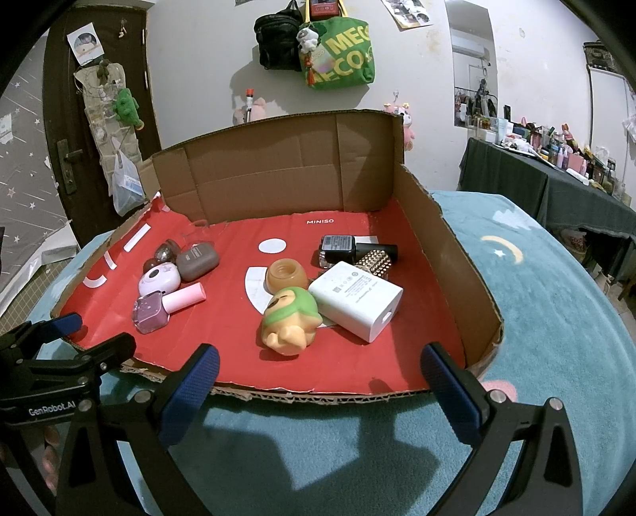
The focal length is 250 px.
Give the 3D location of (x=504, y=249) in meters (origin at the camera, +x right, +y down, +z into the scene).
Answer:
(0.235, -0.033, 0.241)

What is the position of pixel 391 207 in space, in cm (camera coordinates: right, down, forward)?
(9.3, -8.6, 29.3)

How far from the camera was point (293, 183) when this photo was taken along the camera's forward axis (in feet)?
1.00

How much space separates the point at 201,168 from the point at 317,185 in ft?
0.55

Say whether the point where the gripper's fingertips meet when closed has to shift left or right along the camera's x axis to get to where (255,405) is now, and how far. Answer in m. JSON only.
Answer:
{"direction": "left", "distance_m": 0.042}

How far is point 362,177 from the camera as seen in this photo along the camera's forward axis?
29.1 cm

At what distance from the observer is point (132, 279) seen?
9.22 inches

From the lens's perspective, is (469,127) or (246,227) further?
(469,127)

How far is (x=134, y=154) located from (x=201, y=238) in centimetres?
117.7

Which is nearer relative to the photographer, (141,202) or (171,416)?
(171,416)

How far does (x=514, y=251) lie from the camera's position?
235mm

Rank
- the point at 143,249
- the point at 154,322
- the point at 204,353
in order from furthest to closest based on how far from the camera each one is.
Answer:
the point at 143,249
the point at 154,322
the point at 204,353

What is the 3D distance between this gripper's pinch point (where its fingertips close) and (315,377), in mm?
37

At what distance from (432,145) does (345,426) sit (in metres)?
1.39

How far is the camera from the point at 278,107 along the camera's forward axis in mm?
1037

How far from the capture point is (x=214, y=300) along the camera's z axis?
212mm

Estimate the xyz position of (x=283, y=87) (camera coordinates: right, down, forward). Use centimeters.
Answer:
(-18.0, -96.1, 96.2)

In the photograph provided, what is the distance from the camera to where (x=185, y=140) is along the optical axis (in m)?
1.15

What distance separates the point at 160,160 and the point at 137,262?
0.525ft

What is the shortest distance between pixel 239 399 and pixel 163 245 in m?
0.22

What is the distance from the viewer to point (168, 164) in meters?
0.28

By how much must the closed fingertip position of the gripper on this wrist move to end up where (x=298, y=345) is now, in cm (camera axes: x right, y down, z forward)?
(-1.4, 0.7, 1.8)

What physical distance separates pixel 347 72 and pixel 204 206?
967mm

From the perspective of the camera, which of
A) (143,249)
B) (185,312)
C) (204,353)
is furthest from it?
(143,249)

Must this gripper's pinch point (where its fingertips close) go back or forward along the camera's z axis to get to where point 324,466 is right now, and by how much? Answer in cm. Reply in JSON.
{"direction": "back", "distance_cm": 2.4}

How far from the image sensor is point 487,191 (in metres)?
0.92

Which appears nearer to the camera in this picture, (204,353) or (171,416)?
(171,416)
